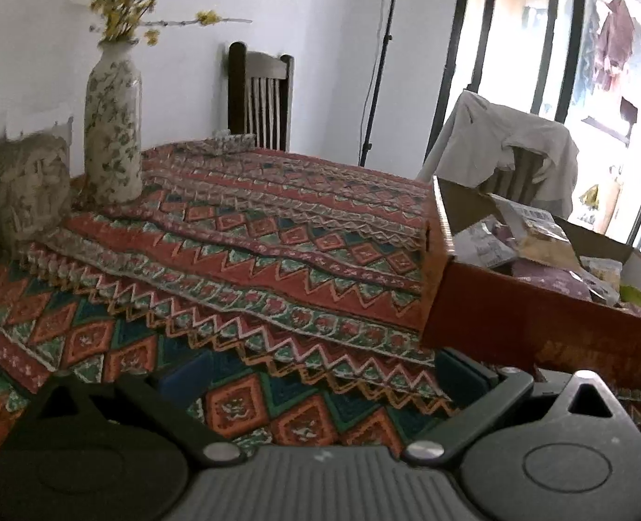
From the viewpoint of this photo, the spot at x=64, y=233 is 28 cm away.
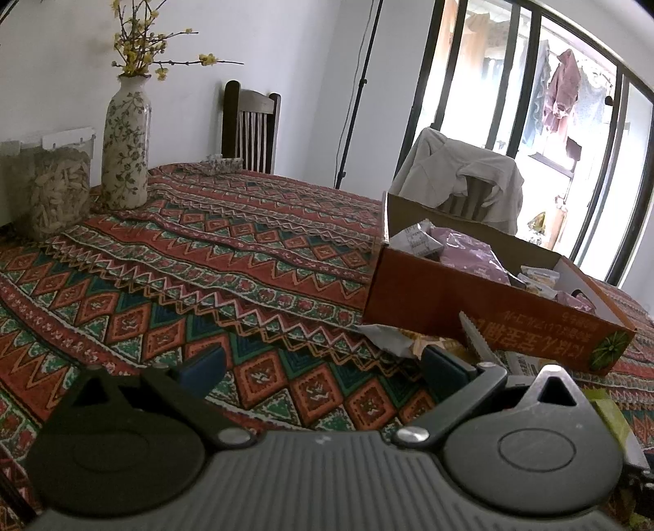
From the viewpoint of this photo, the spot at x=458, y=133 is 180 cm away.
